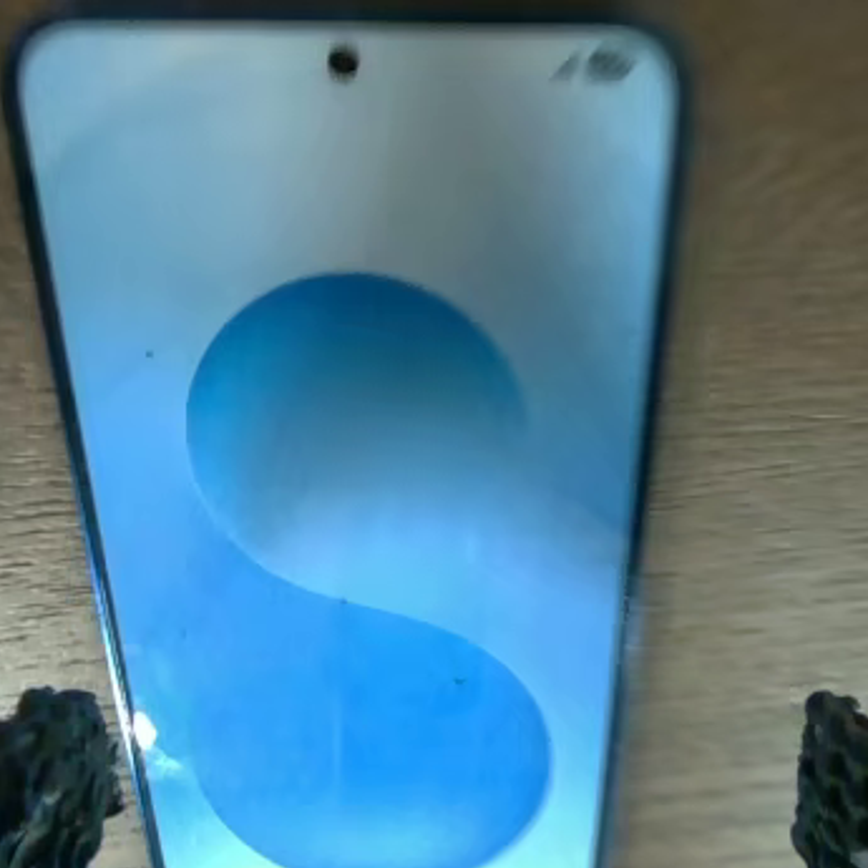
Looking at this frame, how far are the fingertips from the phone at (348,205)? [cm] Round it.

About 7 cm straight-line.

